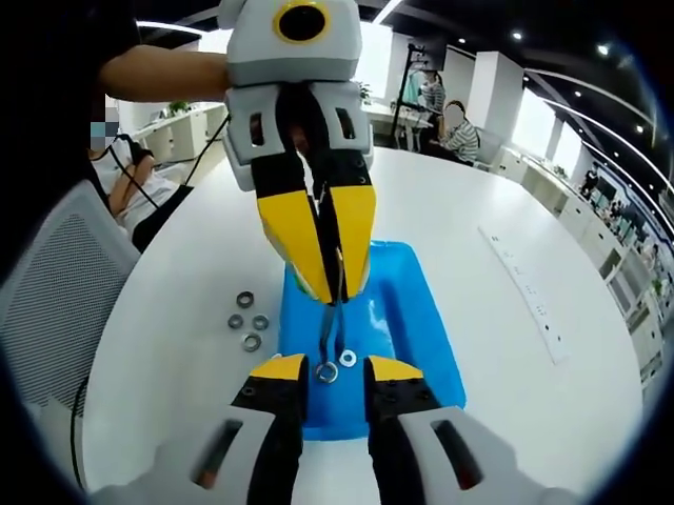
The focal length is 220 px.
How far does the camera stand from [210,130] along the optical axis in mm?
2954

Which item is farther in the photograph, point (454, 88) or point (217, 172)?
point (454, 88)

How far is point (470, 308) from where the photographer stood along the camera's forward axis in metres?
0.232

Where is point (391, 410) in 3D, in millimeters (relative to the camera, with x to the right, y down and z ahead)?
(19, 53, 63)

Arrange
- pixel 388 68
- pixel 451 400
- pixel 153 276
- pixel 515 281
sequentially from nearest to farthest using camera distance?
pixel 451 400 → pixel 153 276 → pixel 515 281 → pixel 388 68

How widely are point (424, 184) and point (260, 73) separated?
0.477 m

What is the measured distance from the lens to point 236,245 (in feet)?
0.891

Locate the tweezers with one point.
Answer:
[333, 310]

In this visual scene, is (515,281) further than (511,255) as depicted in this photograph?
No

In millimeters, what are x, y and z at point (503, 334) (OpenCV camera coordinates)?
(203, 93, 205)

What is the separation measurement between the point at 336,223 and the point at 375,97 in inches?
167.84

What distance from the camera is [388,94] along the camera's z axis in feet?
10.260

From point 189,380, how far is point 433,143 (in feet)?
7.669

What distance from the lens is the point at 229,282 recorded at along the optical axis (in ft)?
0.748

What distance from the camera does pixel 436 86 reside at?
1.397 meters

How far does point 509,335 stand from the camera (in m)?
0.203

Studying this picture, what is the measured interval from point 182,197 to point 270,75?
90.9 centimetres

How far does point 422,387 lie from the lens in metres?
0.075

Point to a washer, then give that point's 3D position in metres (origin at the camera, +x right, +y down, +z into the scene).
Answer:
(326, 371), at (-0.009, 0.095, 0.168)
